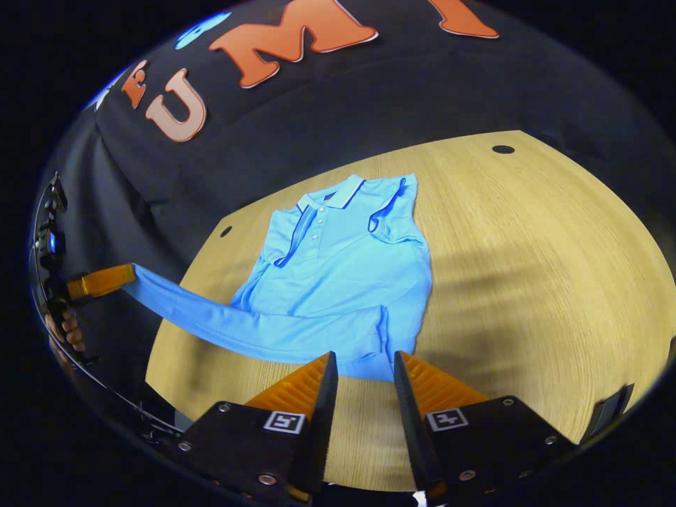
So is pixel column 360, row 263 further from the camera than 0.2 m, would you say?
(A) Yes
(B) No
A
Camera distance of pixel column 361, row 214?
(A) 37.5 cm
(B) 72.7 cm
A
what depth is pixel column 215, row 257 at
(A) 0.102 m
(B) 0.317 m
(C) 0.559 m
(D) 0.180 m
C
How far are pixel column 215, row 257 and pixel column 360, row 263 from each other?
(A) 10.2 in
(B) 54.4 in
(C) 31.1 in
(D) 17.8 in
D
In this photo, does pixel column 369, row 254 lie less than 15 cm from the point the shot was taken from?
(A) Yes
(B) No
B
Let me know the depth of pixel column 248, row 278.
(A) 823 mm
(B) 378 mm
B
